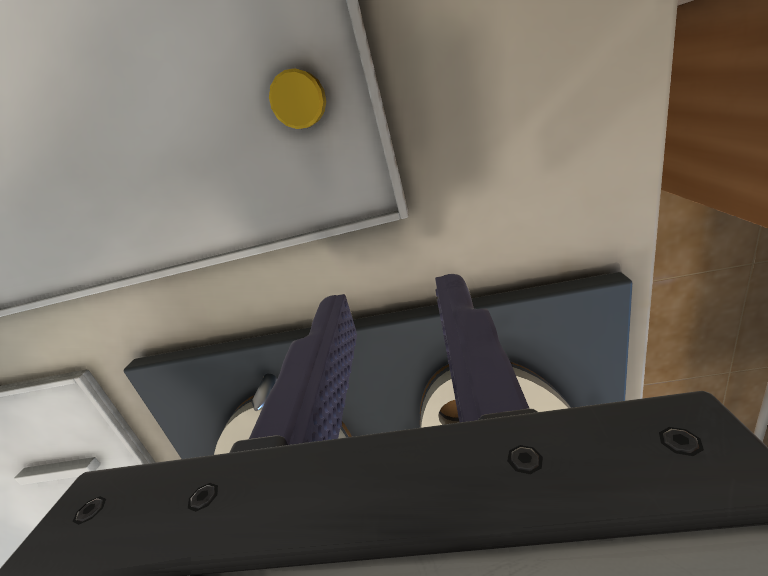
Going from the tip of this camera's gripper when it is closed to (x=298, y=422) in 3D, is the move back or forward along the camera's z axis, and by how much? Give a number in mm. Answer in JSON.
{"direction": "back", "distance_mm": 62}

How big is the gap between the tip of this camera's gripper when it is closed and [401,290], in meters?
0.05

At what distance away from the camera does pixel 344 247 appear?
196 mm

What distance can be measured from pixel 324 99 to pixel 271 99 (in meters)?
0.02

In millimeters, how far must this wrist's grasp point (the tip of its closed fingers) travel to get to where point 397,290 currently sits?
54

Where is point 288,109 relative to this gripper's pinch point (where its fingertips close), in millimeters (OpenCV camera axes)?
(-43, -80, 2)

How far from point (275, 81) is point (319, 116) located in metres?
0.02

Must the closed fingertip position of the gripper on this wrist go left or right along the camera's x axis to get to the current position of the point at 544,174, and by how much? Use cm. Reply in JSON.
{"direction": "right", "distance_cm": 7.0}

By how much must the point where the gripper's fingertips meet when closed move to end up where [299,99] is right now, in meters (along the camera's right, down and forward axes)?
(-0.038, -0.083, 0.000)

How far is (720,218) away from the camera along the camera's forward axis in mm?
976

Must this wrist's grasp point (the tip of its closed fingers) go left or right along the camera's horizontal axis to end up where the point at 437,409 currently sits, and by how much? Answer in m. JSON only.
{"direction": "right", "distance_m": 0.025}

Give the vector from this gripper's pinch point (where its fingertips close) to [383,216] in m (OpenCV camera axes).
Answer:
(-0.004, -0.041, 0.027)

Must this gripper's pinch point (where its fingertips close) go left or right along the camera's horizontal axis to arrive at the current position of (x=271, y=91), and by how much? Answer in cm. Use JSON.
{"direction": "left", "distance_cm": 4.9}

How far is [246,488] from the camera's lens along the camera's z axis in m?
0.06

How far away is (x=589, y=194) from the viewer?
18.0 centimetres

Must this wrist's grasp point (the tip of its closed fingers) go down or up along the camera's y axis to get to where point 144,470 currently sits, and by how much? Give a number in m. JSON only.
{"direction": "down", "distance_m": 0.026}

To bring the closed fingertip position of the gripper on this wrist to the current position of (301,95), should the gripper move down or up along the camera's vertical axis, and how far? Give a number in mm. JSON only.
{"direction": "up", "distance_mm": 84}

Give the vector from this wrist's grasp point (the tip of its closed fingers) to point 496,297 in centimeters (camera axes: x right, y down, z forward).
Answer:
(5.4, -0.3, 4.5)

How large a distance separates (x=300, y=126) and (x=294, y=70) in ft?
0.07

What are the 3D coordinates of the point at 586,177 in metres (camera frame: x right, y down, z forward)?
(0.093, -0.051, 0.176)
